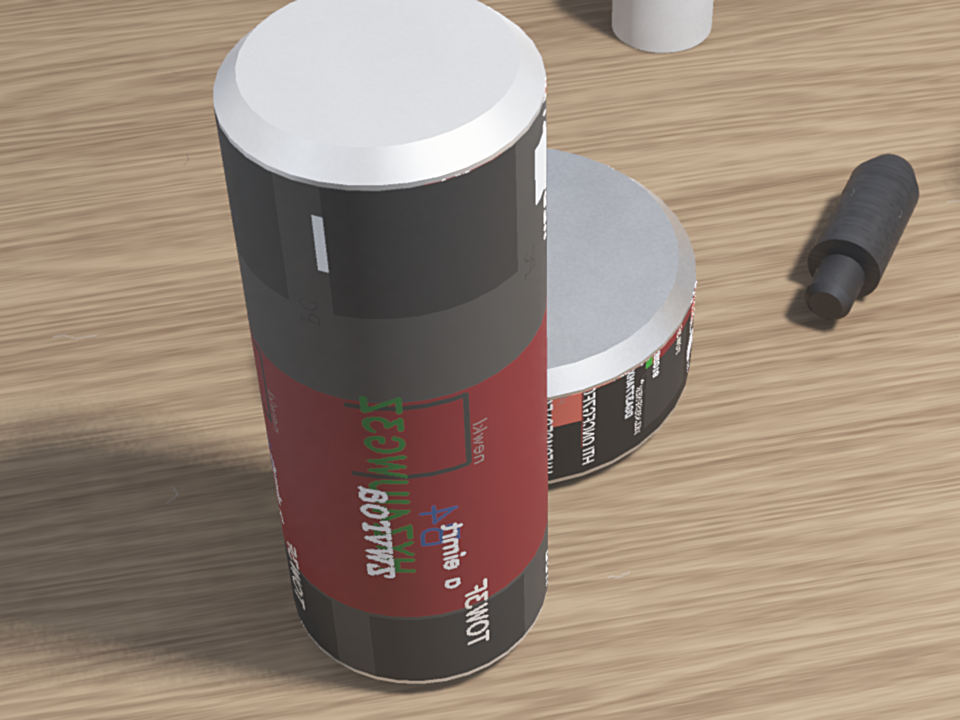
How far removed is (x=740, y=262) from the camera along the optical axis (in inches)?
17.69

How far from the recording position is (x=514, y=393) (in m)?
0.31

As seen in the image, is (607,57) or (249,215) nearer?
(249,215)

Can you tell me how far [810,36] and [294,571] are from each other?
24.9 cm

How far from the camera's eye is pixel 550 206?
412 mm

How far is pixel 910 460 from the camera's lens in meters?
0.40

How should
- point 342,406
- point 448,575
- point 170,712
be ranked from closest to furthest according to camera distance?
point 342,406 < point 448,575 < point 170,712

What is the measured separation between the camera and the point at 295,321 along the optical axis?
11.59 inches

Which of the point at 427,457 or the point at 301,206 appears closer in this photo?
the point at 301,206

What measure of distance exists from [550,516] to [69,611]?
4.09 inches

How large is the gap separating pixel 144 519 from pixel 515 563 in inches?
3.73

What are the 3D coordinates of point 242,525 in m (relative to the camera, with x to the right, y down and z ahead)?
(-0.052, 0.036, 0.393)

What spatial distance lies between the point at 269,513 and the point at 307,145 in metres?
0.14

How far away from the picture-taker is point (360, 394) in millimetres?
300

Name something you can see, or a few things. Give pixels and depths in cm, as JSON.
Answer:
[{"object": "plug", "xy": [861, 235], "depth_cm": 42.8}]

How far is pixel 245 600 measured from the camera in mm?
378

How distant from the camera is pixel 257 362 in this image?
0.32 meters

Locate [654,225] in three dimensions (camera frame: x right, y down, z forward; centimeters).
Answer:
(3.9, -3.0, 40.7)
